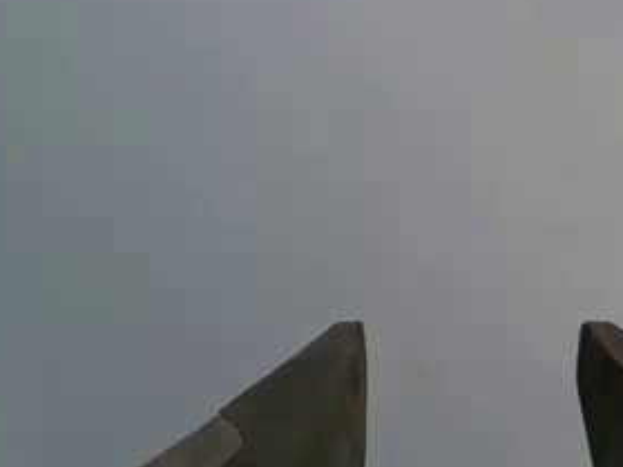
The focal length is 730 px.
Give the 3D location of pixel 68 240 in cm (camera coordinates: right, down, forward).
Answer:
(-5.7, 0.2, 18.1)

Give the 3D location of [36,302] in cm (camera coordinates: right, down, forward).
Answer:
(-6.1, 1.6, 17.2)

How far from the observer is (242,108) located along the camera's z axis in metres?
0.214

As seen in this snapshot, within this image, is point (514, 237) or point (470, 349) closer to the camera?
point (470, 349)

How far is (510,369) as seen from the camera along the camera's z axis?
191mm

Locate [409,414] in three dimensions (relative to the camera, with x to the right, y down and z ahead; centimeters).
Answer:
(2.5, 4.5, 17.8)

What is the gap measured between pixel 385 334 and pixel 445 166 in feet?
0.205

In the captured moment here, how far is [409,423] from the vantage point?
0.177m

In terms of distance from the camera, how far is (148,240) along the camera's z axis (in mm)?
186

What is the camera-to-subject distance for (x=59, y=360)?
16.7 centimetres

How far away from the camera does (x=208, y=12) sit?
23.0 centimetres

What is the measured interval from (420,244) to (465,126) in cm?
5.1

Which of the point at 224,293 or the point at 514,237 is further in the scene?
the point at 514,237

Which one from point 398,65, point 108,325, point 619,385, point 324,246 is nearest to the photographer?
point 619,385

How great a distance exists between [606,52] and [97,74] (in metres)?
0.188

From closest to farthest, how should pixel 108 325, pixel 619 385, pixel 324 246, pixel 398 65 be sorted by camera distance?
1. pixel 619 385
2. pixel 108 325
3. pixel 324 246
4. pixel 398 65

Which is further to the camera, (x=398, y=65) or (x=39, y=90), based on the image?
(x=398, y=65)

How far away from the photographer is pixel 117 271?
0.592 feet

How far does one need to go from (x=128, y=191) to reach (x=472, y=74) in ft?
0.407

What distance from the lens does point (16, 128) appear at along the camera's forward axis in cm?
19.3

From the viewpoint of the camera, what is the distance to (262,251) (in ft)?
0.630

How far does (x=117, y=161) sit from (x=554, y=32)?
0.173 metres

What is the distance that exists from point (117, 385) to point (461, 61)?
15.6 cm
